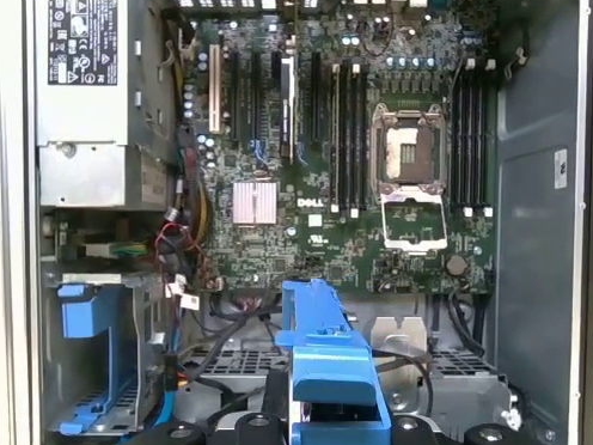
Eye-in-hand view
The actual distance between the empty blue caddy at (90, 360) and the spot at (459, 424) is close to 33.7 centimeters.
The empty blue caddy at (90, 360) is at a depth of 42.0 centimeters.
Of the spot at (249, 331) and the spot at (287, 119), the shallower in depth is the spot at (287, 119).
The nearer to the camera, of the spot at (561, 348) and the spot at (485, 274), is the spot at (561, 348).
